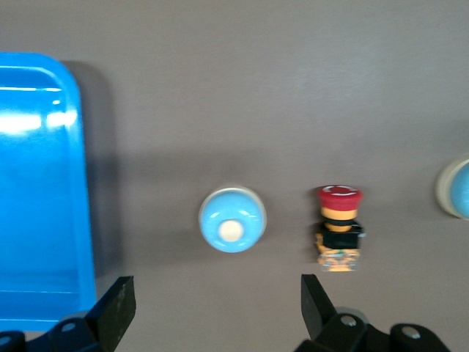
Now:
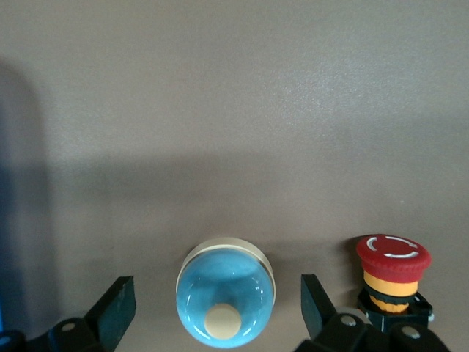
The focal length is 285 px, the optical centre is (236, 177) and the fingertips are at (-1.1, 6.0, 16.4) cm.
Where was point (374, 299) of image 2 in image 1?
[329, 224]
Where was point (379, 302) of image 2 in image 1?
[331, 226]
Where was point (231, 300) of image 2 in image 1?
[236, 218]
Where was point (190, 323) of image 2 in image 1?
[210, 234]
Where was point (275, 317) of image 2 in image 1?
[265, 239]
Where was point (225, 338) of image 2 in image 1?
[232, 240]
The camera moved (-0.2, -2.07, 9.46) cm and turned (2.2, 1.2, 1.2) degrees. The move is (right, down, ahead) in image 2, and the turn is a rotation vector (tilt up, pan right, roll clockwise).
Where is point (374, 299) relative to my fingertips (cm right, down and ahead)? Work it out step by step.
Same point in image 1: (329, 224)
Lens distortion: small
Without the rotation = (329, 224) rotated by (-2.2, -1.2, -1.2) degrees = (324, 233)
Disparity in y = 233 - 299 = -66 px
Pixels from centre = 233 - 177 = 56 px
Depth = (focal length * move down - pixels from centre * move ahead) / disparity = (285 * (-2.07) - 56 * 9.46) / (-66) = (-589.95 - 529.76) / (-66) = -1119.71 / (-66) = 17.0 cm
Right of the camera = (x - centre x) * depth / focal length = (374 - 236) * 17.0 / 285 = 8.2 cm
Down from the camera = (y - centre y) * depth / focal length = (299 - 177) * 17.0 / 285 = 7.3 cm
Offset = (right, down, depth) - fingertips = (8.2, 7.3, 17.0) - (-1.1, 6.0, 16.4) = (9.3, 1.3, 0.6) cm
Between the fingers? no
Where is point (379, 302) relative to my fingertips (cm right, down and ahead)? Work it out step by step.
Same point in image 1: (331, 226)
Lens distortion: small
Without the rotation = (331, 226) rotated by (-2.2, -1.2, -1.2) degrees = (326, 235)
Disparity in y = 235 - 302 = -67 px
Pixels from centre = 235 - 177 = 58 px
Depth = (focal length * move down - pixels from centre * move ahead) / disparity = (285 * (-2.07) - 58 * 9.46) / (-67) = (-589.95 - 548.68) / (-67) = -1138.63 / (-67) = 17.0 cm
Right of the camera ~ 8.7 cm
Down from the camera ~ 7.6 cm
Offset = (right, down, depth) - fingertips = (8.7, 7.6, 17.0) - (-1.1, 6.0, 16.4) = (9.8, 1.6, 0.6) cm
Between the fingers? no
